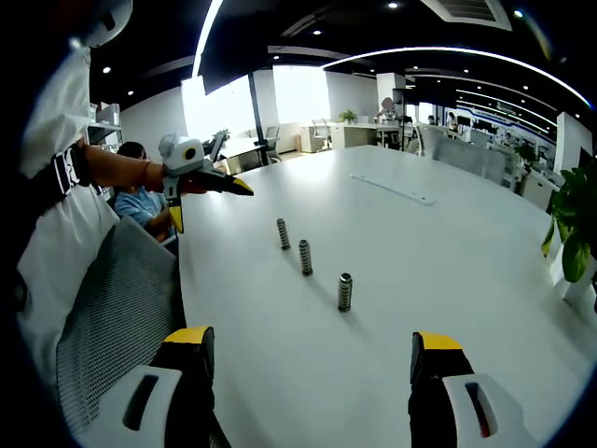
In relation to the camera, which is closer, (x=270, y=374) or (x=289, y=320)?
(x=270, y=374)

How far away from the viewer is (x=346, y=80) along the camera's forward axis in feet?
14.10

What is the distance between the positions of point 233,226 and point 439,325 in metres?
0.44

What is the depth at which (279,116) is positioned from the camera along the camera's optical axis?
4099 mm

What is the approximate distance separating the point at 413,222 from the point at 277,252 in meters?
0.29

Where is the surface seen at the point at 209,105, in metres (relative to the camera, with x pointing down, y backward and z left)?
(-2.843, -3.142, 2.088)

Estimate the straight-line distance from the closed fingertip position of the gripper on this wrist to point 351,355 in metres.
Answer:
0.10

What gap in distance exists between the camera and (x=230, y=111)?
11.254ft

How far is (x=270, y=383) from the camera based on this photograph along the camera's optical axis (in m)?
0.16

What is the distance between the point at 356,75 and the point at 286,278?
6577 mm

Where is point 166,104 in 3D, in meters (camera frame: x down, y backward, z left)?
(-2.843, -2.625, 2.963)

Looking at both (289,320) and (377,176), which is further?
(377,176)

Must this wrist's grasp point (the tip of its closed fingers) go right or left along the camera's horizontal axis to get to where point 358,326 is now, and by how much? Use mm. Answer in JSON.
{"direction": "right", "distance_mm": 57}

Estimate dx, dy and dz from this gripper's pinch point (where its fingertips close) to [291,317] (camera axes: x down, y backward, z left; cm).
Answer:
(3.7, -10.9, 2.4)

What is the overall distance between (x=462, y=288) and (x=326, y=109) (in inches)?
220.17

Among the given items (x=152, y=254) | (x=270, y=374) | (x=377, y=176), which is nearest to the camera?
(x=270, y=374)

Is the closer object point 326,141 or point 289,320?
point 289,320

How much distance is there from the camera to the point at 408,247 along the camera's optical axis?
1.045ft

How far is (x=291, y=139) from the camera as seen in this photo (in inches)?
179.44

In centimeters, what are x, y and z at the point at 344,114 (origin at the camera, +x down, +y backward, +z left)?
(-285.5, -383.2, -86.1)

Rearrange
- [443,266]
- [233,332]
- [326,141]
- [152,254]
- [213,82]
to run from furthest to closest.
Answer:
[326,141], [213,82], [152,254], [443,266], [233,332]

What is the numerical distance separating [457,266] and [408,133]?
4.84m

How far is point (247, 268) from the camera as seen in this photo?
0.32 metres

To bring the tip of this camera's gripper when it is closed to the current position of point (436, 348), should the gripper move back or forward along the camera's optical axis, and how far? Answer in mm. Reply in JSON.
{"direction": "back", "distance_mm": 25}

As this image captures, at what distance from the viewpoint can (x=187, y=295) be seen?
272 mm

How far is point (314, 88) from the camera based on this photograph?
13.384ft

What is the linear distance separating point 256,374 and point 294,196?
1.494 feet
